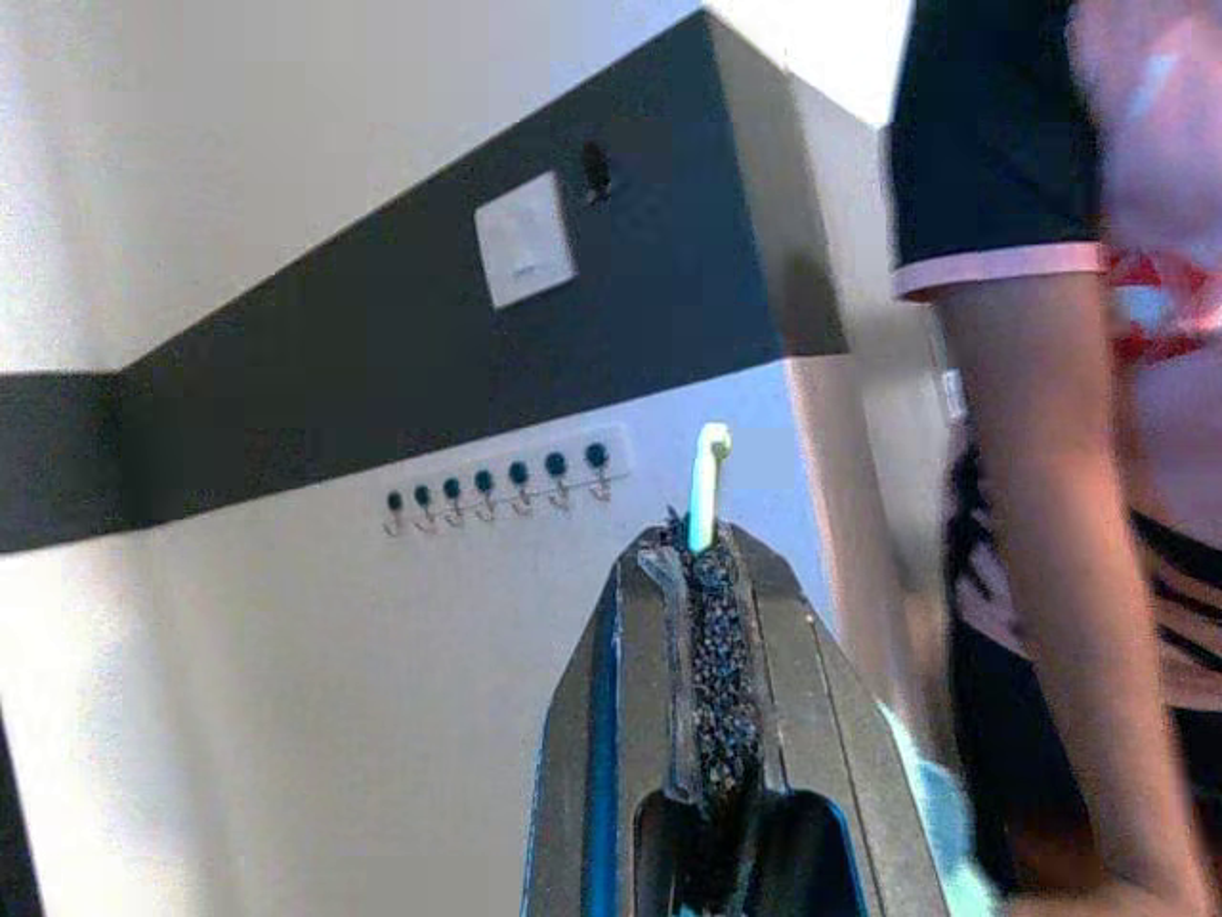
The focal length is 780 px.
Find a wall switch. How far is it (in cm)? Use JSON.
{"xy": [526, 237], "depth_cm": 56.3}
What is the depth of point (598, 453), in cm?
54.6
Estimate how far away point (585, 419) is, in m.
0.550
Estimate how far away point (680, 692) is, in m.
0.075
